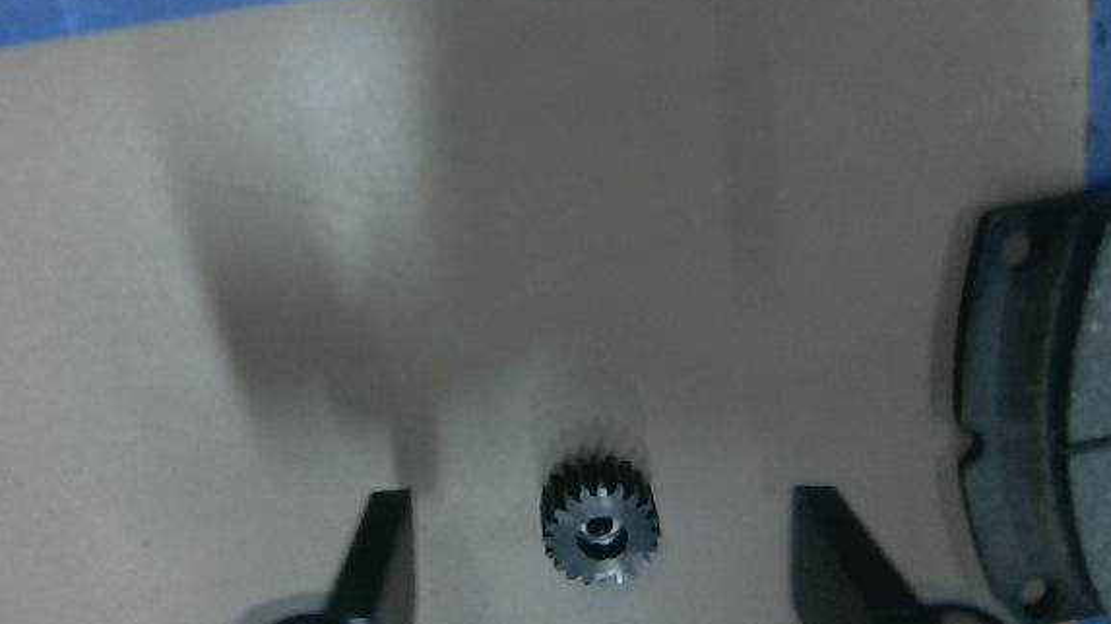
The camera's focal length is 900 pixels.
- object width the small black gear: 21 millimeters
